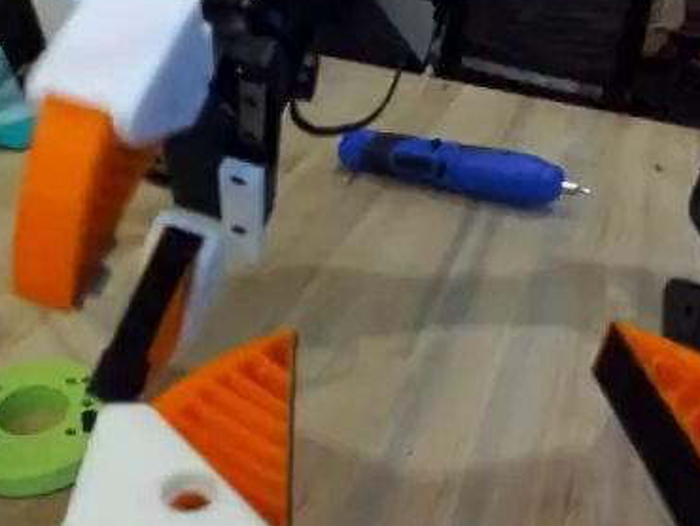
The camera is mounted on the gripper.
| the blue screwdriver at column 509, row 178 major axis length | 24 cm |
